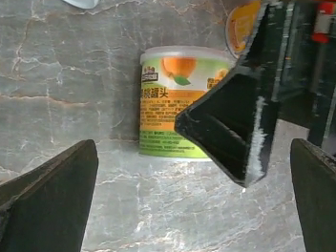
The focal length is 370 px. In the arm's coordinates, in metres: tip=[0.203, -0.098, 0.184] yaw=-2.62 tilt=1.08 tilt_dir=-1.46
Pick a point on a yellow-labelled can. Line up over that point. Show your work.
Yellow-labelled can: pixel (242, 24)
Going straight down, the gripper lands at: (60, 137)
Offset right in the image ≈ 0.168 m
Offset up in the image ≈ 0.108 m
Image right, in the arm's axes = (cos(yaw), sin(yaw)) = (cos(-2.62), sin(-2.62)) = (-0.867, -0.498)
Image up, in the arm's axes = (-sin(yaw), cos(yaw)) = (0.498, -0.867)
Move = offset right · image right + offset up · image up = 0.168 · (-0.867, -0.498) + 0.108 · (0.498, -0.867) = (-0.092, -0.177) m
New position = tip + move = (0.203, -0.098) + (-0.092, -0.177) = (0.111, -0.275) m
Length of the move = √((-0.092)² + (-0.177)²) = 0.199 m
Lined up to begin with (within 0.02 m)? 0.199 ≥ 0.02, so no
